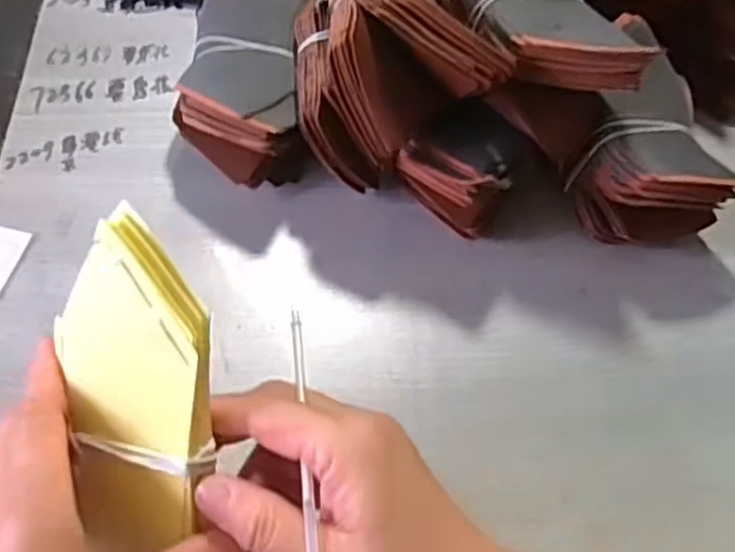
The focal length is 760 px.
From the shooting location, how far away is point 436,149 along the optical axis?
42.3 centimetres

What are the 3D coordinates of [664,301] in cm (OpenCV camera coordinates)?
(17.7, 1.3, 46.4)

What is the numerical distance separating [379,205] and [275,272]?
0.08 meters

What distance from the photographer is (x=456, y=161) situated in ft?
1.36

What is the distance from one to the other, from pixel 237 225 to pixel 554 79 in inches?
7.98

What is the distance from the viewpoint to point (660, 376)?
43.4 centimetres

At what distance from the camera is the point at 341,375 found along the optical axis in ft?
1.35

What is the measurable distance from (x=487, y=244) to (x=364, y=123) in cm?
12.0

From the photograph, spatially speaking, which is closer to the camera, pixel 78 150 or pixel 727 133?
pixel 78 150

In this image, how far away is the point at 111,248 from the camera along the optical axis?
296 mm

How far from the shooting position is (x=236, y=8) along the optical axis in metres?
0.49

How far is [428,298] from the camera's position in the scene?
0.45 metres

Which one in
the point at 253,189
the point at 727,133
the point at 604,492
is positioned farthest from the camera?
the point at 727,133

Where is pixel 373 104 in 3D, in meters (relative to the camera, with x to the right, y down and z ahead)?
(0.003, -0.093, 0.398)

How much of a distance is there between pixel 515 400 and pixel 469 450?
1.53 inches

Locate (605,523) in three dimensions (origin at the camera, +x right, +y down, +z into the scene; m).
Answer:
(0.115, 0.118, 0.385)

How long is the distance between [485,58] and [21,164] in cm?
29.4

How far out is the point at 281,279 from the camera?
442mm

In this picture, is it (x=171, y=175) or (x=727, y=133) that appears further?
(x=727, y=133)

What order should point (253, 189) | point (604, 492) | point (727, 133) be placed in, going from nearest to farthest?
point (604, 492) → point (253, 189) → point (727, 133)

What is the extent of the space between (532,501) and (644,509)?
0.185 feet

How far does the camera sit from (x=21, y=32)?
53.4 centimetres
